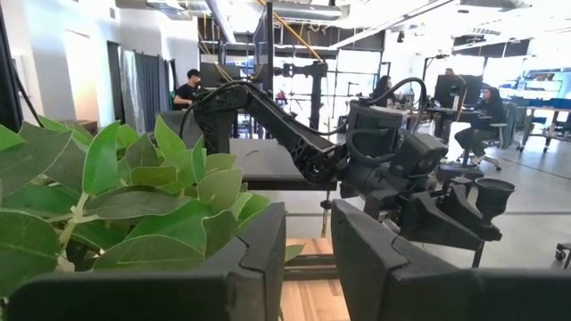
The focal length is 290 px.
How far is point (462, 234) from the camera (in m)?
0.301
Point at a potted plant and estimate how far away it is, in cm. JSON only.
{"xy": [116, 201], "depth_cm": 11.3}
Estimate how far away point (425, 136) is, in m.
0.374
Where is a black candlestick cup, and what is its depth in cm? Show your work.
Pixel: (492, 193)
Endpoints: (481, 212), (497, 179)
Apparent size = √((497 − 481)² + (212 − 179)²) = 37 px
Real size ≈ 3.6 cm
Distance from the camera = focal length × real size ÷ apparent size = 290 × 3.6 ÷ 37 = 28.2 cm
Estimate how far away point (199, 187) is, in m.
0.135
